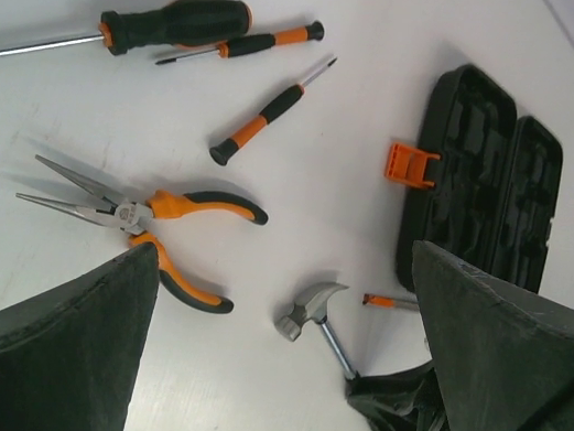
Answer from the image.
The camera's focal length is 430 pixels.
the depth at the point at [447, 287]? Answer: It's about 11.7 cm away.
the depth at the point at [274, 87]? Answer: It's about 33.4 cm away.
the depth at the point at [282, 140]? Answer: It's about 34.4 cm away.
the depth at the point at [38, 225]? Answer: It's about 24.7 cm away.
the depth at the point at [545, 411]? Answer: It's about 7.3 cm away.
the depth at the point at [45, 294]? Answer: It's about 9.9 cm away.
